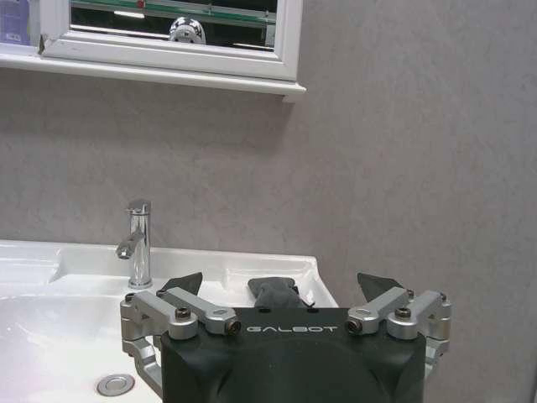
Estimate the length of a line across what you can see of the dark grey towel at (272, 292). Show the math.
Actual size ≈ 9.8 cm
Edge pixels: (252, 292), (297, 292)
Size in the image = 297 - 252 = 45 px
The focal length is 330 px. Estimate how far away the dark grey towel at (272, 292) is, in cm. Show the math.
Depth = focal length * actual size / size in the image = 330 * 9.8 / 45 = 71.9 cm
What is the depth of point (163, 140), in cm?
74.2
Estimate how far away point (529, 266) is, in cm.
85.5
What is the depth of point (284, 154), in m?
0.770
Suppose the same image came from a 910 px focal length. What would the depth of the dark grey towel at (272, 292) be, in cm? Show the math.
Depth = focal length * actual size / size in the image = 910 * 9.8 / 45 = 198.2 cm
